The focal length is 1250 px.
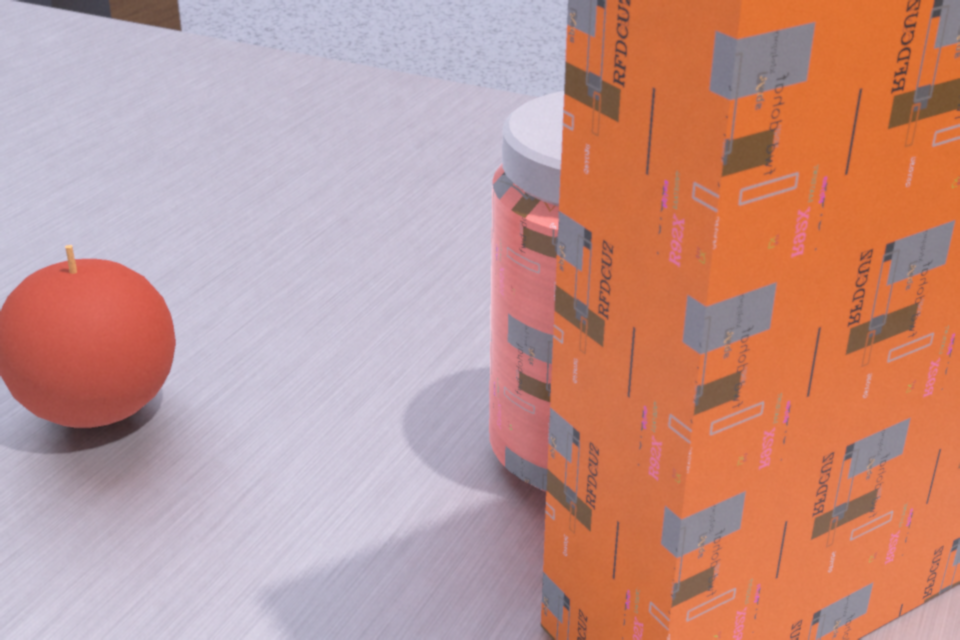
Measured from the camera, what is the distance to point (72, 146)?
682mm

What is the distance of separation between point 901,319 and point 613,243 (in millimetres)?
77

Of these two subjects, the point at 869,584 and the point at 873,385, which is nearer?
the point at 873,385

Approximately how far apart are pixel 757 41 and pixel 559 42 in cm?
302.3

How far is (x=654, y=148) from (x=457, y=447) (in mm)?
209

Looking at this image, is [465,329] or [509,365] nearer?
[509,365]

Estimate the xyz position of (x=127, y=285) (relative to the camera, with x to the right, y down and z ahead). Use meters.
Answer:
(-0.125, -0.012, 0.443)

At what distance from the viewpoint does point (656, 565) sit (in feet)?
1.017

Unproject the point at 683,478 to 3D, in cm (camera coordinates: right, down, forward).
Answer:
(4.7, 3.7, 29.0)

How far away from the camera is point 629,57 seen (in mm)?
264

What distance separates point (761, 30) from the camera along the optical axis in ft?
0.778

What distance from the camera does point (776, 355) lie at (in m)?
0.286

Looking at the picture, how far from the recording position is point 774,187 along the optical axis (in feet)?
0.852

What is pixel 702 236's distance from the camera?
0.260 metres

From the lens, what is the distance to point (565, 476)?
1.106 ft

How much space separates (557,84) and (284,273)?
2.440 meters

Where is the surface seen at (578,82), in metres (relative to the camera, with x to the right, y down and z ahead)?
(0.022, -0.054, 0.282)

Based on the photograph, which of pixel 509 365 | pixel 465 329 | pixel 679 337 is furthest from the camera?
pixel 465 329

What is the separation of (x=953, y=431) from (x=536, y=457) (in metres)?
0.133

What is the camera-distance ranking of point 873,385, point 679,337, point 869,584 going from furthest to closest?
point 869,584, point 873,385, point 679,337

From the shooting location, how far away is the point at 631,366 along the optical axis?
0.295 m

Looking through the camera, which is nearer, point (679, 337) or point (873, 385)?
point (679, 337)

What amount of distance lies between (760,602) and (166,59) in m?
0.597
